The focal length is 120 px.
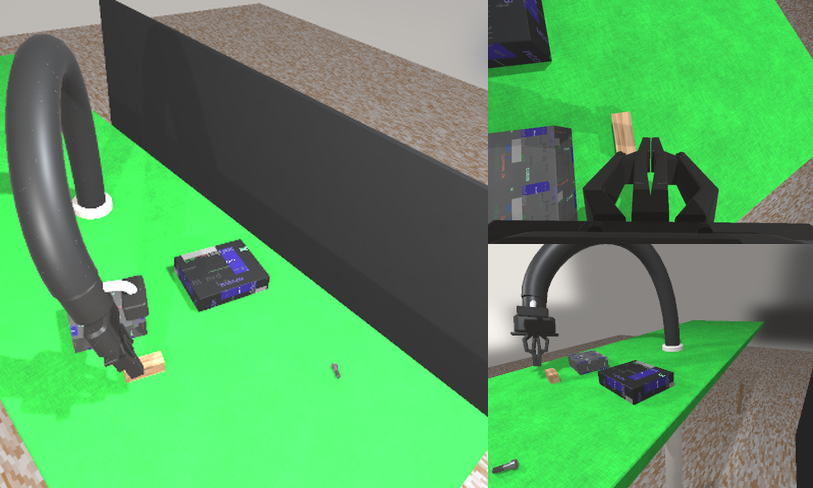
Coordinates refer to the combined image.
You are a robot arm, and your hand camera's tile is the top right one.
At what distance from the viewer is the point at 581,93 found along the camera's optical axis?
0.559 feet

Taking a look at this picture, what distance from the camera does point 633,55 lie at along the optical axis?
192 mm

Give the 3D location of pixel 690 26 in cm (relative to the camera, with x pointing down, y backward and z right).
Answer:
(-18.3, -22.0, 7.6)

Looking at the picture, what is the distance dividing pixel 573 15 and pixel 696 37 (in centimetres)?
21.6

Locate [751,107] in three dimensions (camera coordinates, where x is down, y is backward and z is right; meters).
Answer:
(-0.027, -0.214, 0.187)

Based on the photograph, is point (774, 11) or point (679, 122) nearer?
point (679, 122)

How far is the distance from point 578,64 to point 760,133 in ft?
1.08

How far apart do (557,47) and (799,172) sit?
7.540 ft

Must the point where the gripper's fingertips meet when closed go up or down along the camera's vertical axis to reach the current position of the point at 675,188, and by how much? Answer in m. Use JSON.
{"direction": "down", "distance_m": 0.071}

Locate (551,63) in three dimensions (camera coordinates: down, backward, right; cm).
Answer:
(-8.7, -17.0, -14.6)

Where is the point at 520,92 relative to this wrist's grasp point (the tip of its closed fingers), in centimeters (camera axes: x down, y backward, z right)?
(-6.9, -2.8, -17.9)

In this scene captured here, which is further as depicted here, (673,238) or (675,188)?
(675,188)

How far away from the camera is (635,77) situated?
0.19 meters

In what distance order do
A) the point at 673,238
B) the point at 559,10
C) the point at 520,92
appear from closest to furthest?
1. the point at 673,238
2. the point at 520,92
3. the point at 559,10

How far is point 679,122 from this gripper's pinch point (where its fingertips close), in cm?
7.8

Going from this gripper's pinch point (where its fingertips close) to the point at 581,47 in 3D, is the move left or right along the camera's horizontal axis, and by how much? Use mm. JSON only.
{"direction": "left", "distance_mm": 110}

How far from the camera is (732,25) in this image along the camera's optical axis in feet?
0.78

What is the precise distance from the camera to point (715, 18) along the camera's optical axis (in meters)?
0.23

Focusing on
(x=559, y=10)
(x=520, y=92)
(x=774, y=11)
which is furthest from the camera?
(x=774, y=11)

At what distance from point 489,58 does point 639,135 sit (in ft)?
0.69

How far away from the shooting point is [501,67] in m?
0.16

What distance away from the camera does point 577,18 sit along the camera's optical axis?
0.614ft

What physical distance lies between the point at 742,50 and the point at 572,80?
31.9cm

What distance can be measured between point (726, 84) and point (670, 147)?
0.521 feet

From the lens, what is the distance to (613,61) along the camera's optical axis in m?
0.19

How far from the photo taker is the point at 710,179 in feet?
0.60
